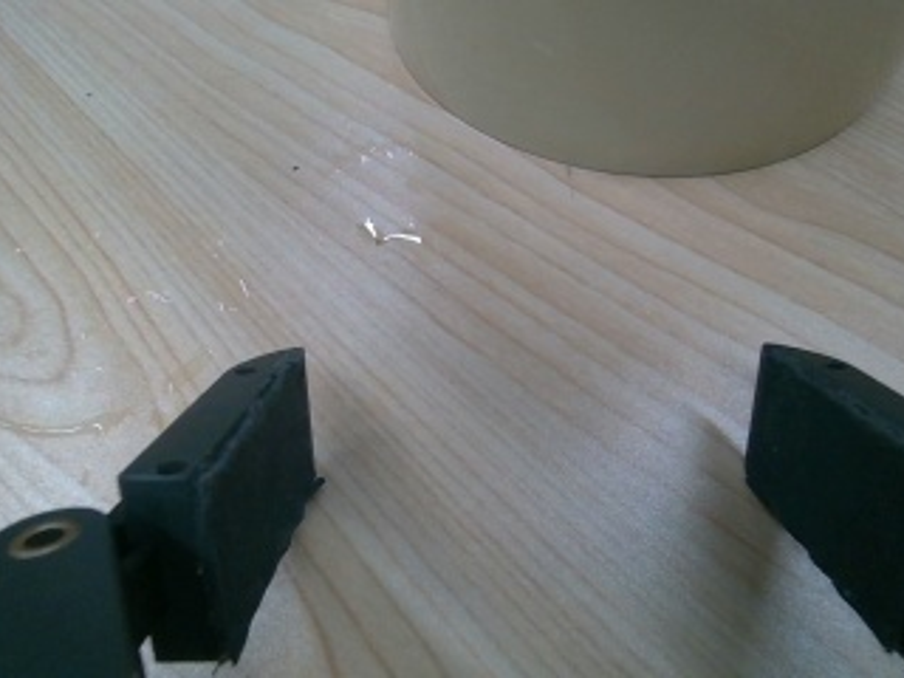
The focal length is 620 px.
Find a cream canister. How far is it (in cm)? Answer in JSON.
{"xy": [662, 69], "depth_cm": 11.3}
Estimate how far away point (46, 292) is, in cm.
12.2
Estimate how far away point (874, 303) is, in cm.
12.0
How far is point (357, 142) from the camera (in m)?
0.143
